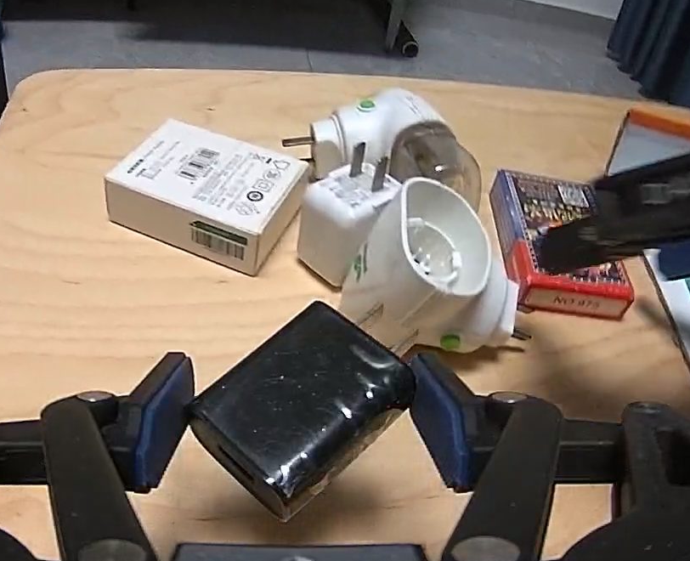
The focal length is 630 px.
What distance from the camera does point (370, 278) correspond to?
223mm

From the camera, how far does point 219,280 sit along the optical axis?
0.262 metres

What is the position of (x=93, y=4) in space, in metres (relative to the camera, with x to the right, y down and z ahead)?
(-0.584, -0.639, 1.302)

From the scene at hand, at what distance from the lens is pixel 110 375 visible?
0.218 m

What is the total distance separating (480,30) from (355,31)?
38.5cm

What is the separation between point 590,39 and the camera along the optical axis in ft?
5.657

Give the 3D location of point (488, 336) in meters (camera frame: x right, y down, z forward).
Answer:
(0.054, 0.021, 0.234)

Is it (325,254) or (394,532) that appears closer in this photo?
(394,532)

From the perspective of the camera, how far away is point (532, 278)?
271mm

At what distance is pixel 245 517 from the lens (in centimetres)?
19.0

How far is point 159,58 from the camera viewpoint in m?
1.172

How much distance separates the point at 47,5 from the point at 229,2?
445 mm

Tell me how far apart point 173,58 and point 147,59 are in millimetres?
53

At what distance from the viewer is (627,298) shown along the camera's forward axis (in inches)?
10.83

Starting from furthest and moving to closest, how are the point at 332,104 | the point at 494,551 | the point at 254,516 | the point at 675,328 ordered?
the point at 332,104 → the point at 675,328 → the point at 254,516 → the point at 494,551

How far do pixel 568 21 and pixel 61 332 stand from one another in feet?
6.049

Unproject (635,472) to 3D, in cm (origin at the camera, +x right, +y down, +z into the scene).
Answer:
(4.0, 2.7, 7.9)

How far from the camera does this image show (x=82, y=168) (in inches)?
11.77

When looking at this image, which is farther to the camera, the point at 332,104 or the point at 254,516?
the point at 332,104

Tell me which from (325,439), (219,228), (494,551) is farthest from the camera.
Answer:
(219,228)

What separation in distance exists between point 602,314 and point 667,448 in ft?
0.678

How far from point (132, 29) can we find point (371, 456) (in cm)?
127.4

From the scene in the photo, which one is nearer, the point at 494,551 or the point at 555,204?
the point at 494,551
